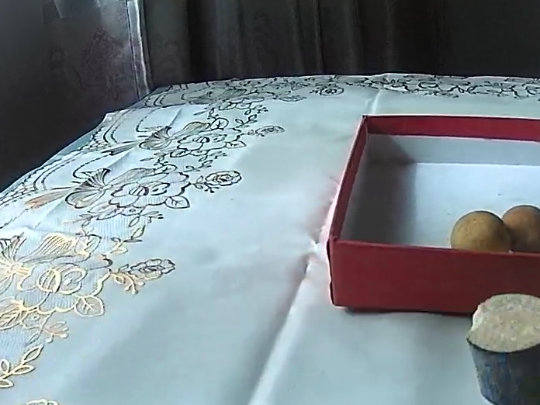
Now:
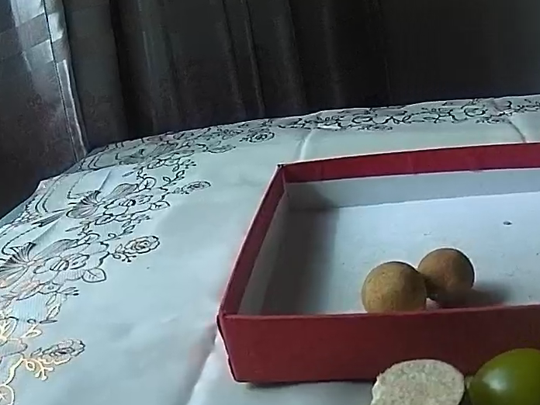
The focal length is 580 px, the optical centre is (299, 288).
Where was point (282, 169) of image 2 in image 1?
[366, 120]
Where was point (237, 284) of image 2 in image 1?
[338, 214]
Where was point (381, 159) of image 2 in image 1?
[459, 121]
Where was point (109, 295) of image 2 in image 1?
[194, 221]
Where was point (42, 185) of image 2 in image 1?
[108, 117]
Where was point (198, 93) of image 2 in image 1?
[261, 45]
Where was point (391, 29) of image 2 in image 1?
[448, 3]
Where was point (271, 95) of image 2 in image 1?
[331, 56]
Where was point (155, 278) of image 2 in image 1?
[240, 209]
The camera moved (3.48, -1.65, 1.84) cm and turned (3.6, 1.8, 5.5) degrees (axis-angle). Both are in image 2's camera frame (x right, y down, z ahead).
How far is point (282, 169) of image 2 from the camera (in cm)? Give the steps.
Match in image 1: (366, 120)
Lens distortion: too large to triangulate
Depth ~ 37.6 cm
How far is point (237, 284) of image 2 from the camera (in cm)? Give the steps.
Match in image 1: (338, 214)
Lens distortion: small
Corrected for the turn = (338, 214) rotated by (-3.6, -1.8, -5.5) degrees = (314, 248)
Disparity in x = 314 - 237 = 77 px
Pixels from centre = 314 - 299 = 15 px
Depth = (focal length * move right - pixels from centre * move ahead) / disparity = (580 * 3.48 - 15 * 1.84) / 77 = (2018.4 - 27.6) / 77 = 1990.8 / 77 = 25.9 cm
